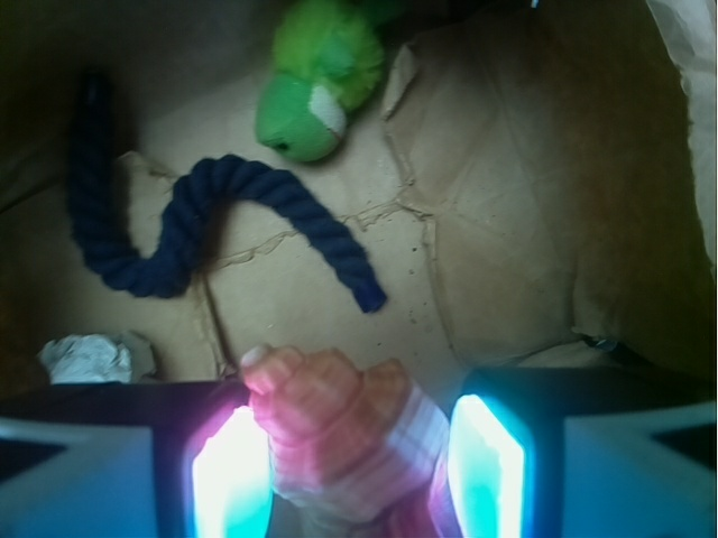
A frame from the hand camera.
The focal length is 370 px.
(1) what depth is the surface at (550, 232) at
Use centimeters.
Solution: Around 15.6cm
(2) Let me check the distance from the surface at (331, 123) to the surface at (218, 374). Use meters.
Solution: Around 0.121m
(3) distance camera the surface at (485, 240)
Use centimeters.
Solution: Around 16.2cm
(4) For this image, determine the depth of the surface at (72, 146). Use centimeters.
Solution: Around 14.0cm
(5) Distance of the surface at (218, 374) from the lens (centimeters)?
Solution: Around 17.2cm
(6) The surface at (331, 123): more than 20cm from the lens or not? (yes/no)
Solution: No
